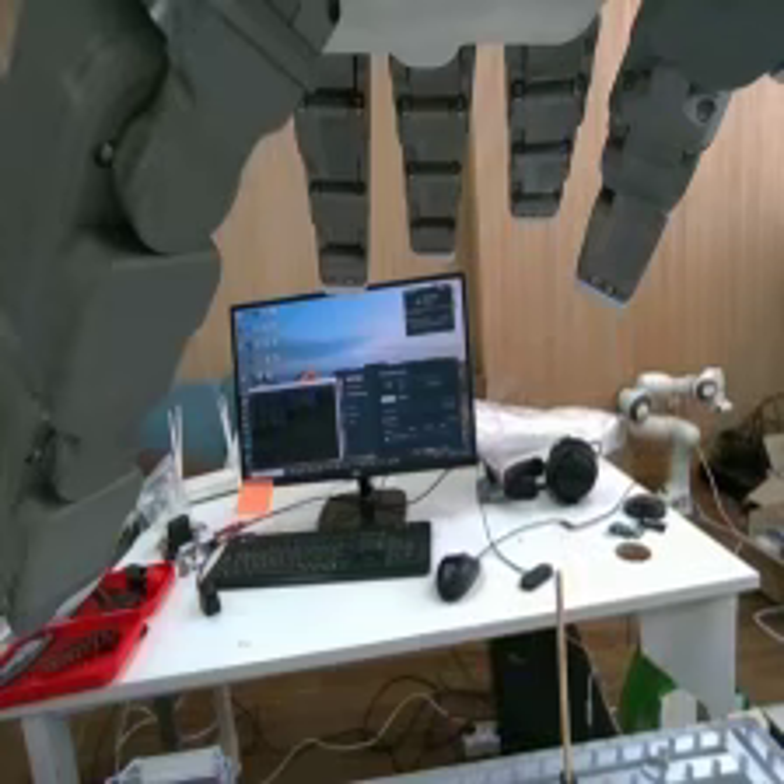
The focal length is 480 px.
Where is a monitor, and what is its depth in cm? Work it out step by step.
Position in the image: (372, 383)
Edge pixels: (240, 404), (471, 389)
Span in the image = √((471 − 240)² + (404 − 389)²) = 231 px
Actual span ≈ 53.5 cm
Distance = focal length × actual span / span in the image = 480 × 53.5 / 231 = 111.2 cm
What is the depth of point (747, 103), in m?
2.718
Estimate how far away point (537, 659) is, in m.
1.091
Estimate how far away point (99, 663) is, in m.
0.739
